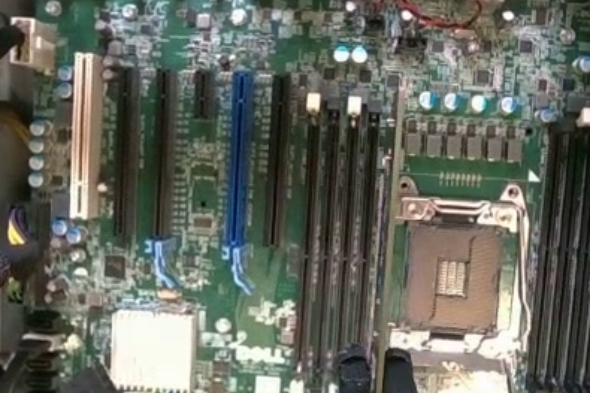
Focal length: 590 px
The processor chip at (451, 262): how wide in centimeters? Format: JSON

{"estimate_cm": 4.8}

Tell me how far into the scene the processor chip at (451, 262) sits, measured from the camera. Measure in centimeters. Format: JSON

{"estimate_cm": 31.0}

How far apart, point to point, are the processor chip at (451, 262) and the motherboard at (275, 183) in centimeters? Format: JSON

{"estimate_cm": 10.1}

